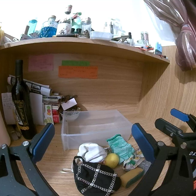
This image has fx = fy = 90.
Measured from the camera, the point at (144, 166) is 7.4 inches away.
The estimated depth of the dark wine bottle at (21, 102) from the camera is 8.5 inches.
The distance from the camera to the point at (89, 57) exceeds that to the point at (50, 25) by 9.3 inches.
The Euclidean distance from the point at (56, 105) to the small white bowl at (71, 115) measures 3.1 inches.
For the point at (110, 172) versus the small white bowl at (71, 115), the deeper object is the small white bowl at (71, 115).
